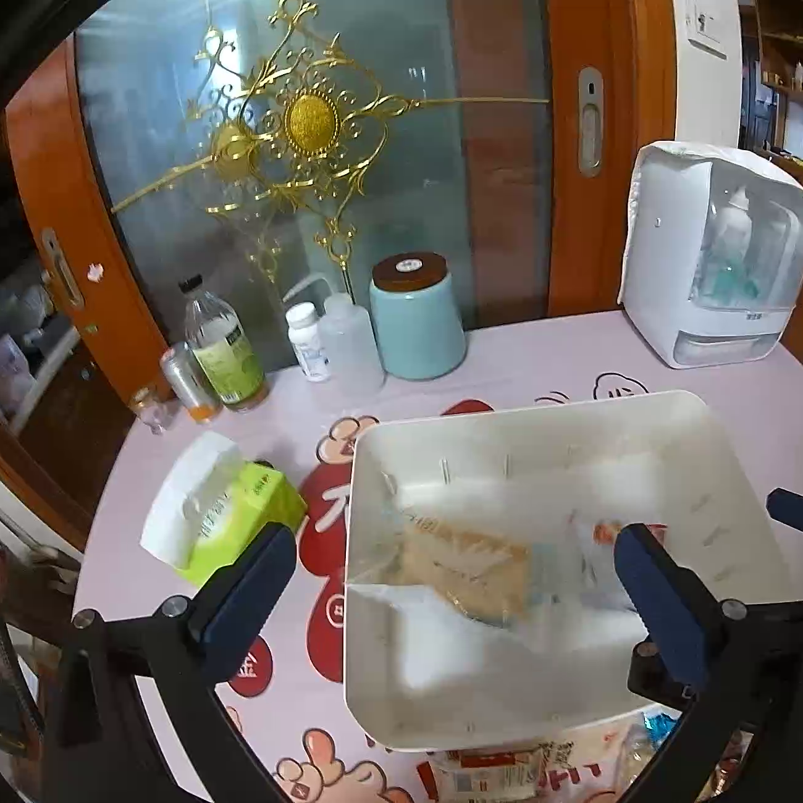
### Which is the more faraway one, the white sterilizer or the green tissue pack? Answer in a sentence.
The farther one is the white sterilizer.

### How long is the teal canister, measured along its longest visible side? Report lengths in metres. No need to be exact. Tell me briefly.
Around 0.16 m long.

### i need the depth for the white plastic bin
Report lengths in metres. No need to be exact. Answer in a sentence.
The white plastic bin sits about 0.27 m away.

